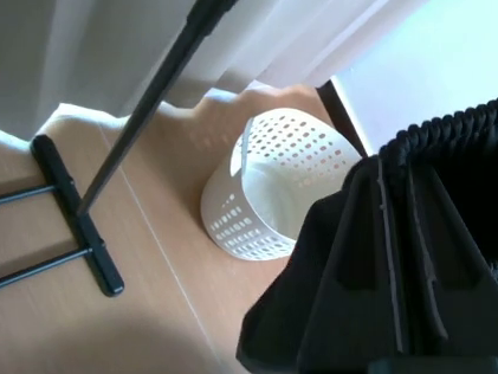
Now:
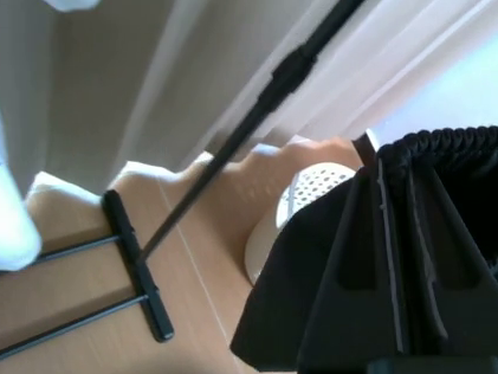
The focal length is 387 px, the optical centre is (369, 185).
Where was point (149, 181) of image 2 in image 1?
[88, 127]
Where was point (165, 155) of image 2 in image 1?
[103, 98]
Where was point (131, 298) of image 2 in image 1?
[74, 252]
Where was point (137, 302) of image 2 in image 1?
[81, 256]
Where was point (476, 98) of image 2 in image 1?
[443, 45]
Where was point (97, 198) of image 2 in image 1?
[26, 144]
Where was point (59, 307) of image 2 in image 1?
out of view
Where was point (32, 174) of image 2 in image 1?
out of view
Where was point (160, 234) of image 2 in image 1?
[98, 183]
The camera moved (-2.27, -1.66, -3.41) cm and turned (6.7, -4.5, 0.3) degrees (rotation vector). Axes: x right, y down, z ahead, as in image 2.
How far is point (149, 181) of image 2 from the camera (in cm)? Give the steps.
Same point in image 1: (88, 127)
Lens distortion: too large to triangulate
Depth by eye ≈ 105.4 cm
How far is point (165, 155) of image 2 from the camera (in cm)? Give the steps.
Same point in image 1: (103, 98)
Lens distortion: too large to triangulate
Depth by eye ≈ 100.6 cm
